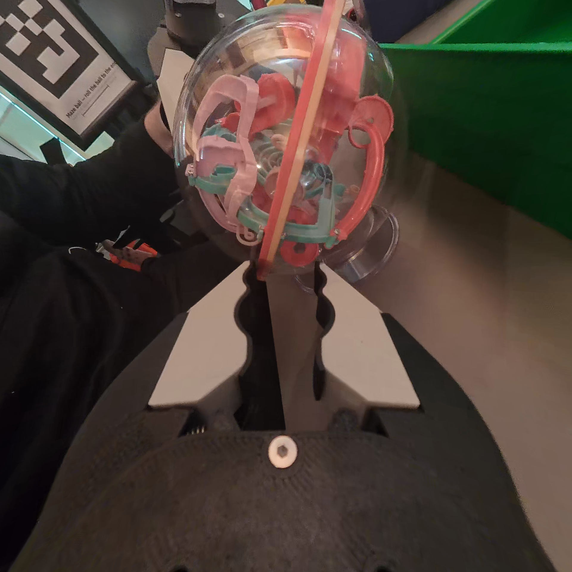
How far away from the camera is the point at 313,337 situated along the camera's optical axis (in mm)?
200

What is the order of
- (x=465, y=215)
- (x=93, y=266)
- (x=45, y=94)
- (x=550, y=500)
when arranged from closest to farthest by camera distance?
(x=550, y=500), (x=465, y=215), (x=93, y=266), (x=45, y=94)

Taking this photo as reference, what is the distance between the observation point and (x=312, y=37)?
10.9 cm

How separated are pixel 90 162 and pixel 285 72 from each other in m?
0.41

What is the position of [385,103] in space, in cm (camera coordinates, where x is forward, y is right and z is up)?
(11.5, 4.8, 8.8)

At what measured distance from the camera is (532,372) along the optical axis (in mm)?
120

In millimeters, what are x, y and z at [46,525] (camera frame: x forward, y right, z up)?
(43, -43, -43)

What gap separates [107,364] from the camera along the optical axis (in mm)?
250

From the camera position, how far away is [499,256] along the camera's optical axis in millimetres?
155

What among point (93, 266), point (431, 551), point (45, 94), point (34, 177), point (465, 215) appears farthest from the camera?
point (45, 94)

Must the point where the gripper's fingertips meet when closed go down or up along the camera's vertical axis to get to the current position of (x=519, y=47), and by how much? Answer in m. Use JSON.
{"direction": "up", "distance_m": 0.080}

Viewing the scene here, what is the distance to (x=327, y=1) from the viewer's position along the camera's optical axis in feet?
0.30

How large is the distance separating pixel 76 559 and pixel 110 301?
1.010ft

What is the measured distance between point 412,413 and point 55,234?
19.43 inches

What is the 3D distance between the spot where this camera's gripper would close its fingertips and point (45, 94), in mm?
740

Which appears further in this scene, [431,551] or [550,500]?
[550,500]

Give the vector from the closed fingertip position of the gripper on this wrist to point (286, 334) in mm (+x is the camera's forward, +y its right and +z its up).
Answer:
(64, 0, -59)

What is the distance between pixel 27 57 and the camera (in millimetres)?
486

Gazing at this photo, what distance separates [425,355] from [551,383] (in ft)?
0.31

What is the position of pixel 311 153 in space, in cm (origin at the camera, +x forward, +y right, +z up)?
(11.4, 1.2, 6.3)

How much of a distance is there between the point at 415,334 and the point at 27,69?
33.09 inches

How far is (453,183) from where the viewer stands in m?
0.20

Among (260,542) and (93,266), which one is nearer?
(260,542)

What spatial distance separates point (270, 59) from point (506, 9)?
29.7 centimetres

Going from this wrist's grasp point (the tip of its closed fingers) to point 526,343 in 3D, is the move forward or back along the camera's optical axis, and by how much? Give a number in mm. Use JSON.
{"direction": "back", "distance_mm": 26}

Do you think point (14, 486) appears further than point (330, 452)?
Yes

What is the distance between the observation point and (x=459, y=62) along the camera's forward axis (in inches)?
4.86
